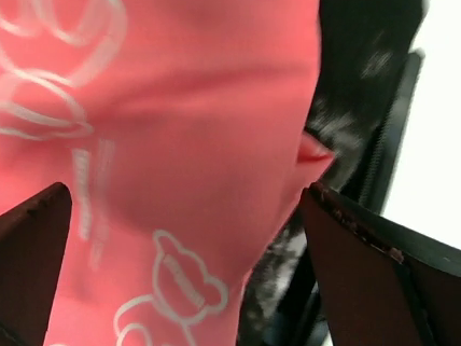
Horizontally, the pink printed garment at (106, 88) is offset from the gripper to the left.
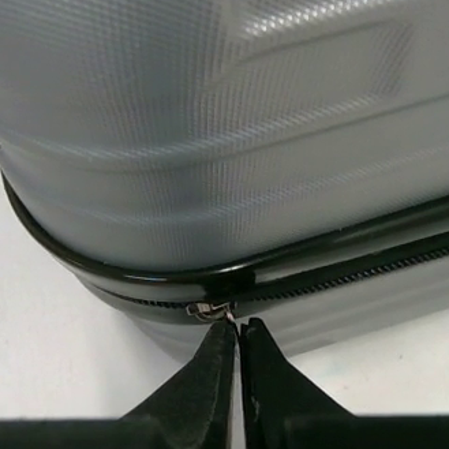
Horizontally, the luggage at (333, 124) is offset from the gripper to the right.
